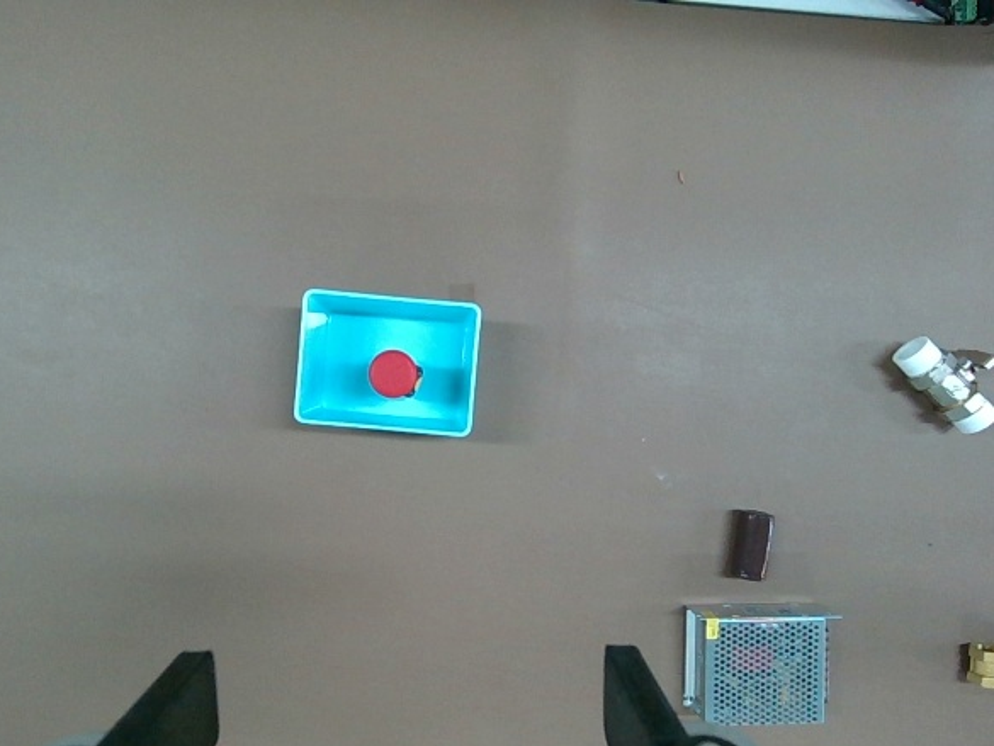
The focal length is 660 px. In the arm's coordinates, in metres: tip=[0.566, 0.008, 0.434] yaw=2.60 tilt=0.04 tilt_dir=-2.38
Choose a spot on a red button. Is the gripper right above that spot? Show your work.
Red button: at (395, 374)
Spot straight below the gripper: (439, 461)
Offset right in the picture ≈ -0.034 m
Offset up in the picture ≈ 0.079 m
Picture right, in the arm's axes = (cos(yaw), sin(yaw)) = (cos(2.60), sin(2.60)) = (-0.857, 0.516)
Picture up, in the arm's axes = (-sin(yaw), cos(yaw)) = (-0.516, -0.857)
Move = offset right × picture right + offset up × picture up = -0.034 × (-0.857, 0.516) + 0.079 × (-0.516, -0.857) = (-0.012, -0.085) m
Target = tip + move = (0.566, 0.008) + (-0.012, -0.085) = (0.554, -0.077) m
Distance to move = √((-0.012)² + (-0.085)²) = 0.086 m
Lined up (within 0.02 m)? 0.086 ≥ 0.02, so no
